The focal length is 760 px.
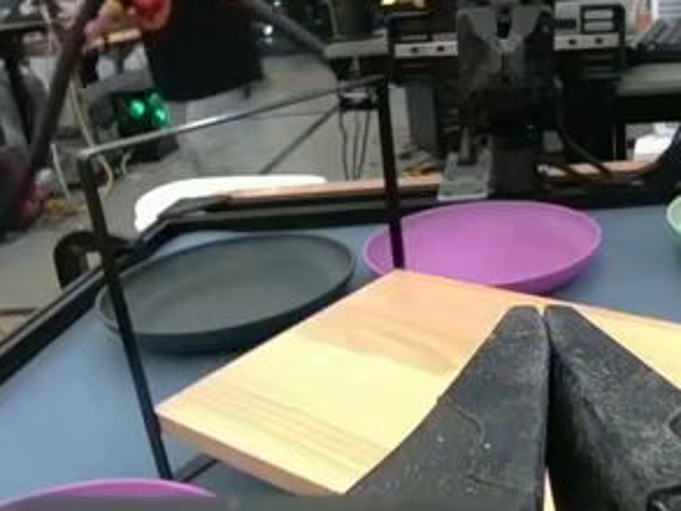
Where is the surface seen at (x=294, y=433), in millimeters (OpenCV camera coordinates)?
(-20, 83, 369)

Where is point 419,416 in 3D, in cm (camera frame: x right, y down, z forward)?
(3.8, 7.6, 36.0)

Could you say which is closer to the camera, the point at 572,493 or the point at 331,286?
the point at 572,493

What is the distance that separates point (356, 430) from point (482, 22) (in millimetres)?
323

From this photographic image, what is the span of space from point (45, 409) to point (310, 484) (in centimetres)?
26.1

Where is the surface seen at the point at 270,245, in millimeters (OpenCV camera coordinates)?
(-59, -10, 705)

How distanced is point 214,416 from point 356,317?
114mm

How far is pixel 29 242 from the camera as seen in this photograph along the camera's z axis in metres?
3.97

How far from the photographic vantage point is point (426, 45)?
1.902 feet

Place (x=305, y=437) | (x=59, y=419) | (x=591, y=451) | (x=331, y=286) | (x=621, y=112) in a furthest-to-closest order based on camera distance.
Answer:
(x=621, y=112) > (x=331, y=286) > (x=59, y=419) > (x=305, y=437) > (x=591, y=451)

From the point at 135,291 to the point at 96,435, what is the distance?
0.20 metres

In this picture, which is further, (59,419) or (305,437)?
(59,419)

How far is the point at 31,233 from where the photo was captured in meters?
4.14

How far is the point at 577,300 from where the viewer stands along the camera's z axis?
538 mm

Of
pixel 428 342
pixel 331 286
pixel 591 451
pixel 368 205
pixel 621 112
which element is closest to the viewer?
pixel 591 451

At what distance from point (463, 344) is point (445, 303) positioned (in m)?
0.06

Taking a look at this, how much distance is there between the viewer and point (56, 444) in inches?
19.04

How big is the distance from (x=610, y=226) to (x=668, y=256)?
92 millimetres

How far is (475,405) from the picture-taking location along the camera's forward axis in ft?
0.24

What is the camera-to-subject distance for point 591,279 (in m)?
0.57

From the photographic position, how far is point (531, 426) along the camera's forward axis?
0.07 metres

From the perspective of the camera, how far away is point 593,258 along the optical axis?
0.60 m

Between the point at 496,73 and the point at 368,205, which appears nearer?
the point at 496,73
